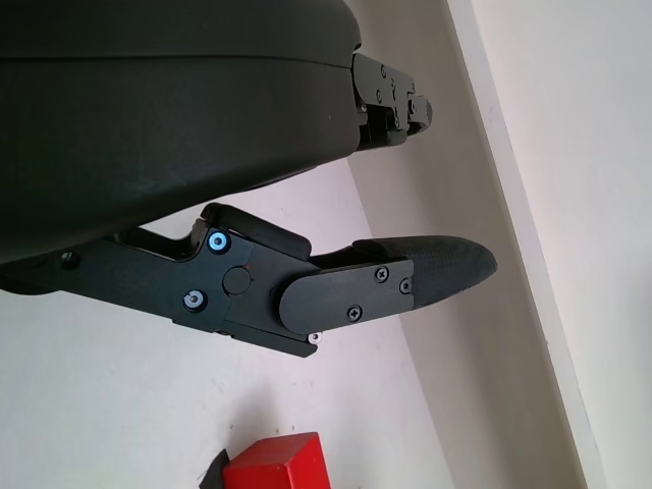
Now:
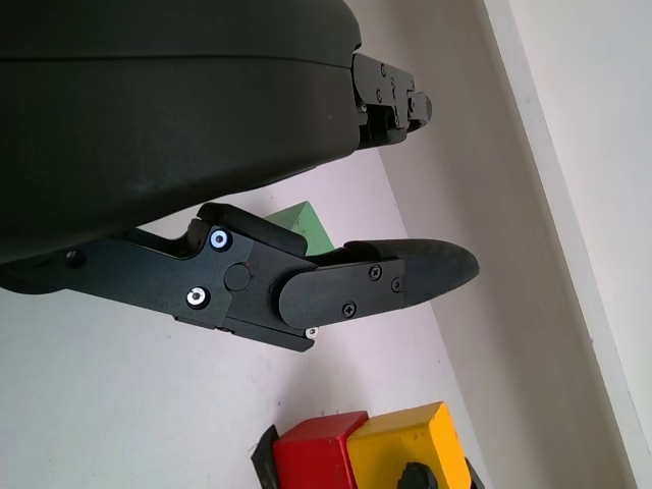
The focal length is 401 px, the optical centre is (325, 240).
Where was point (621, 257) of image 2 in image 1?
[576, 264]
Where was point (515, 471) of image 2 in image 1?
[475, 465]
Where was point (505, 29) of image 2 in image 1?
[470, 39]
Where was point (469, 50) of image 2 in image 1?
[435, 57]
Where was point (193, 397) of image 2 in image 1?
[136, 433]
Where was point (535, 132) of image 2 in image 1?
[497, 142]
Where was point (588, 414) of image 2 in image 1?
[542, 411]
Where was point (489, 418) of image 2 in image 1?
[451, 415]
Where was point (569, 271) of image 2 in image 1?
[528, 277]
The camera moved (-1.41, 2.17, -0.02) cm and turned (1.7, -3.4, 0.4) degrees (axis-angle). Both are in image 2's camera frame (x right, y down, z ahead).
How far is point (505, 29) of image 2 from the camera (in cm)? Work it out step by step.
Match in image 1: (470, 39)
Lens distortion: small
Corrected for the turn = (470, 39) rotated by (-1.7, 3.4, -0.4) degrees = (494, 48)
Disparity in y = 48 - 29 = 19 px
Pixels from centre = 48 - 240 = -192 px
Depth = (focal length * move down - pixels from centre * move ahead) / disparity = (401 * 2.17 - (-192) * (-0.02)) / 19 = (870.17 - 3.84) / 19 = 866.33 / 19 = 45.6 cm
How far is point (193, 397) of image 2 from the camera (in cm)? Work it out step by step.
Match in image 1: (136, 433)
Lens distortion: small
Corrected for the turn = (136, 433) rotated by (-1.7, 3.4, -0.4) degrees = (163, 444)
Disparity in y = 444 - 397 = 47 px
Pixels from centre = 444 - 240 = 204 px
Depth = (focal length * move down - pixels from centre * move ahead) / disparity = (401 * 2.17 - 204 * (-0.02)) / 47 = (870.17 - (-4.08)) / 47 = 874.25 / 47 = 18.6 cm
